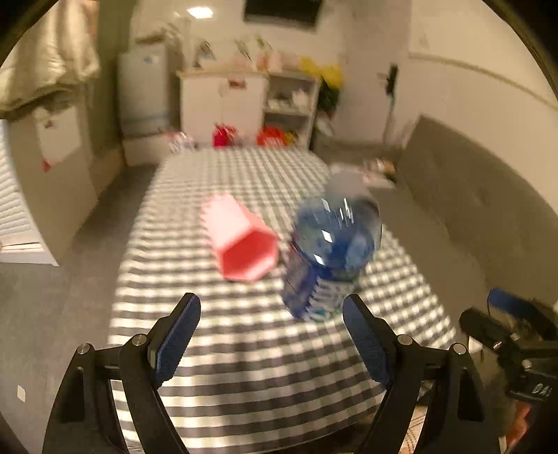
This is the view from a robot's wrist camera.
If a reach ended at the pink cup instead of the blue plastic bottle at pixel x=338, y=227, which way must the arm go to fix it, left or right?
right
If a robot asked for the item further right, in the camera's view, chose wrongly, which did it take, the blue plastic bottle at pixel x=338, y=227 or the pink cup?
the pink cup
